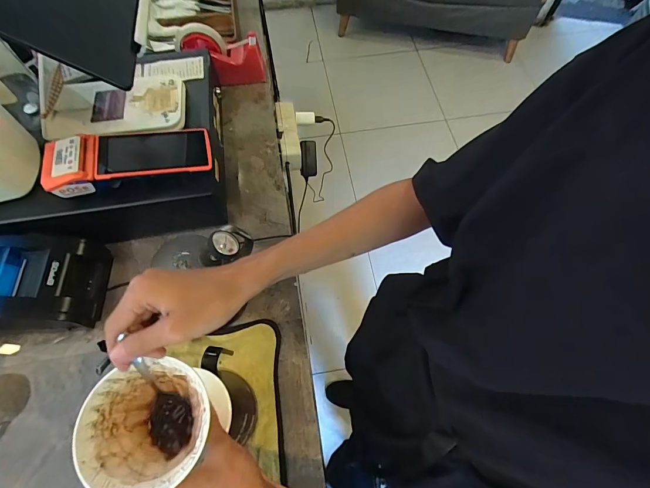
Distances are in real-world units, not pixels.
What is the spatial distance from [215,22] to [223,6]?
0.170 feet

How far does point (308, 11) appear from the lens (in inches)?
82.11

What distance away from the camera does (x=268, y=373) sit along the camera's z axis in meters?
0.481

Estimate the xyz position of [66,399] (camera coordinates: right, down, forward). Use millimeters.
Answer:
(-359, 215, 468)

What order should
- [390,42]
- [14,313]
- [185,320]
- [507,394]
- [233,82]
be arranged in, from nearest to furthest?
[507,394]
[185,320]
[14,313]
[233,82]
[390,42]

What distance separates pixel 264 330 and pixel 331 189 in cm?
169.1

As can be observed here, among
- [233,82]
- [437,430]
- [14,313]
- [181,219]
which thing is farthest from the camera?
[233,82]

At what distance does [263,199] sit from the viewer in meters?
0.610

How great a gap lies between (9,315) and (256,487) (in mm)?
393

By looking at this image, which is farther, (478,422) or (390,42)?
(390,42)

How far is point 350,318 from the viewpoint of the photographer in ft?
4.736

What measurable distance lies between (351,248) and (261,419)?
26.9 cm

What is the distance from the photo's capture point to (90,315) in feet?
1.599

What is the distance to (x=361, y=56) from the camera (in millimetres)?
2078

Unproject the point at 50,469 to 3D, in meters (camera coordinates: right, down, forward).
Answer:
(-0.356, 0.292, 0.438)

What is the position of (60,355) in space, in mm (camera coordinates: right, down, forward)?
(-387, 163, 494)

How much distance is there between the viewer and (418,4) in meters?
1.979

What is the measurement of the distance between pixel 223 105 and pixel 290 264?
0.501m

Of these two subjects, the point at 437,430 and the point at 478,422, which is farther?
the point at 437,430

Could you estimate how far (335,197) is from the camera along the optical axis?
7.143 feet

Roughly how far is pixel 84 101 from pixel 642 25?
66.2cm

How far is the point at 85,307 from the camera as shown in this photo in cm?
48.1

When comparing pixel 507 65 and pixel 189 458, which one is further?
pixel 507 65
